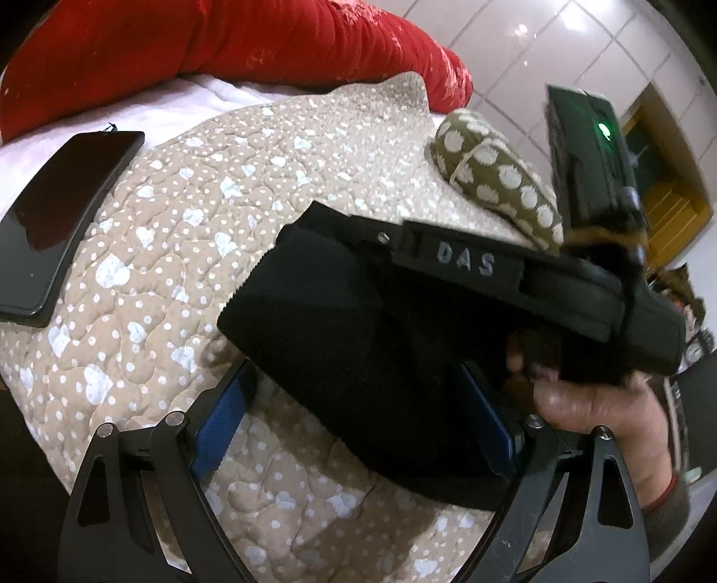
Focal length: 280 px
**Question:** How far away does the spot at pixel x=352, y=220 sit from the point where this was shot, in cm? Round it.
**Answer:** I'd say 15 centimetres.

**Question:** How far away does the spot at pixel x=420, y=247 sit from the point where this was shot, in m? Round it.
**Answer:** Maybe 0.09 metres.

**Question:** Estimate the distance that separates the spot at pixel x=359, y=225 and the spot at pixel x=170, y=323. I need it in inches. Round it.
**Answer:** I'd say 4 inches.

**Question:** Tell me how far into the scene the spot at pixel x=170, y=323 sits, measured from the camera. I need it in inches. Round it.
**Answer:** Looks like 4 inches.

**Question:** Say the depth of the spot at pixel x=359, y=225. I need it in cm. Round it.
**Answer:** Close to 15 centimetres.

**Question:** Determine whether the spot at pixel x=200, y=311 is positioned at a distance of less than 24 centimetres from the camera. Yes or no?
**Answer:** Yes.

